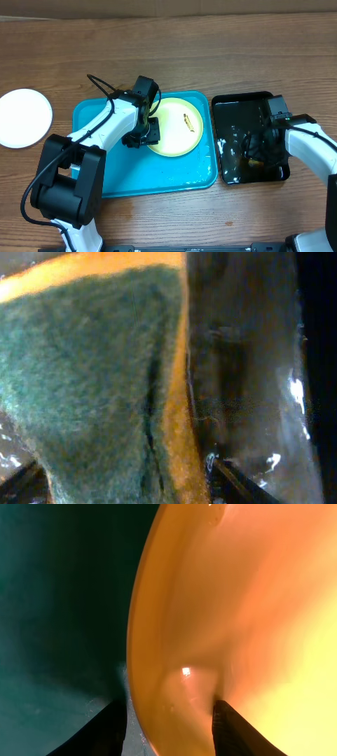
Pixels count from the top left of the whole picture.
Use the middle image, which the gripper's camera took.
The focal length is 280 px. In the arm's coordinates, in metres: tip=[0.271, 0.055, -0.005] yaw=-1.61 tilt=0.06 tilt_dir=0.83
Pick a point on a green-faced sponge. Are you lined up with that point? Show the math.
Green-faced sponge: pixel (89, 388)
Going straight down, the gripper lands at: (127, 470)
Gap right in the picture ≈ -0.010 m
Gap up in the picture ≈ 0.034 m
Picture right, in the arm's axes = (cos(yaw), sin(yaw)) = (cos(-1.61), sin(-1.61)) = (-0.039, -0.999)
Picture up, in the arm's axes = (-sin(yaw), cos(yaw)) = (0.999, -0.039)
Move = gap right * picture right + gap up * picture up = -0.010 * (-0.039, -0.999) + 0.034 * (0.999, -0.039) = (0.034, 0.009) m
Target = tip + move = (0.271, 0.055) + (0.034, 0.009) = (0.305, 0.064) m
Distance to move = sqrt(0.034^2 + 0.009^2) = 0.035 m
Lined up (within 0.02 m)? 0.035 >= 0.02, so no
